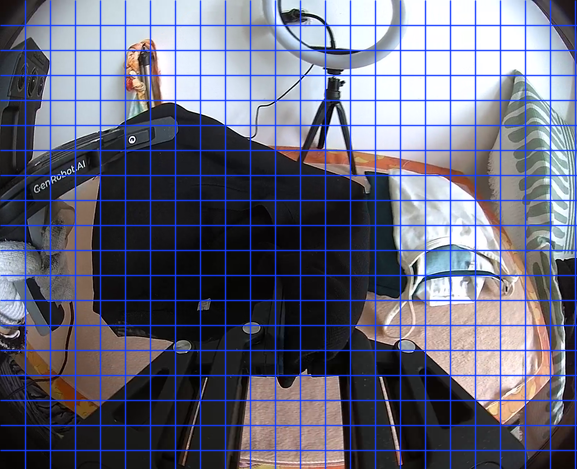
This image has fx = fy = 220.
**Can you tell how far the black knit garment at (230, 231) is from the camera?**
16.4 cm.

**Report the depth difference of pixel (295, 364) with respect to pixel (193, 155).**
-9.5 cm.

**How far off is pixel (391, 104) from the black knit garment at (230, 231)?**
49.6 cm.

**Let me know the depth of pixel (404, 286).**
22.6 cm.

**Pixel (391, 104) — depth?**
43.5 cm.

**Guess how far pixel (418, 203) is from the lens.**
27.3 cm.

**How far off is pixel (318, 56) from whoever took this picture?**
30.3 cm.

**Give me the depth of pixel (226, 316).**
13.4 cm.

